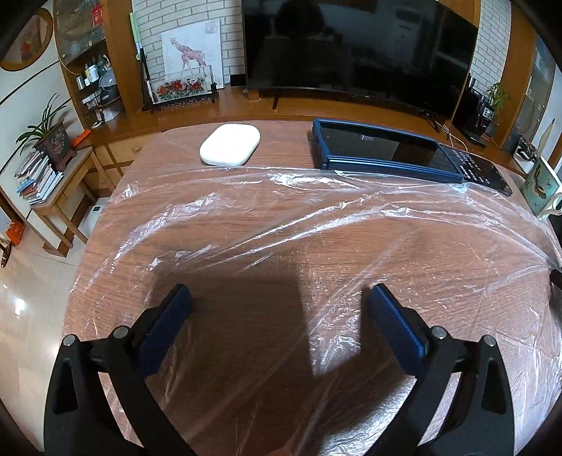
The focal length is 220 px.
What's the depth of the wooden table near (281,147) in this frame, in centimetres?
18.9

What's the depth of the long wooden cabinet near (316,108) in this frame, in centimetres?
89.6

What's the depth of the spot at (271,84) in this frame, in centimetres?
88.4

